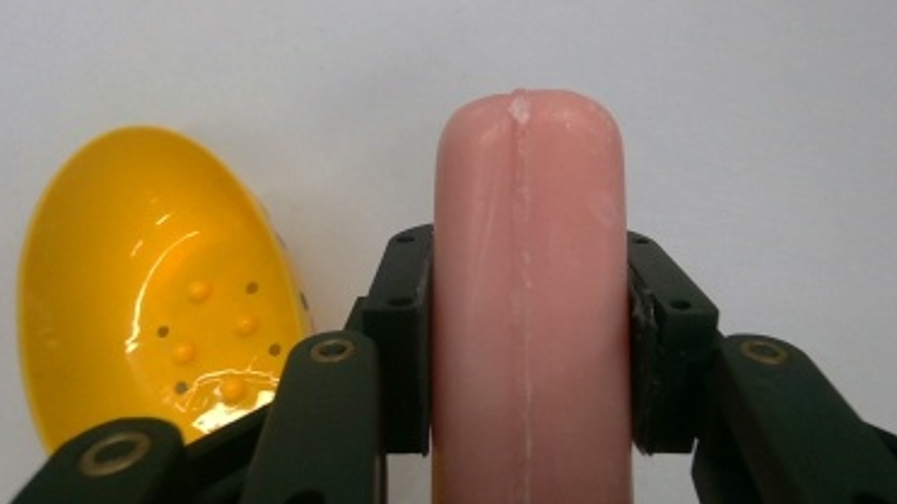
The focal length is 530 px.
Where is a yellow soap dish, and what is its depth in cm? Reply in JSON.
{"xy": [143, 283], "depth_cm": 17.3}
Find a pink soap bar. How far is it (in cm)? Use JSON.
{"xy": [531, 319], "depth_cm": 7.2}
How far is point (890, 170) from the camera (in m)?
0.230
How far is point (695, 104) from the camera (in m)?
0.236
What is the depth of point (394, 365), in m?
0.079
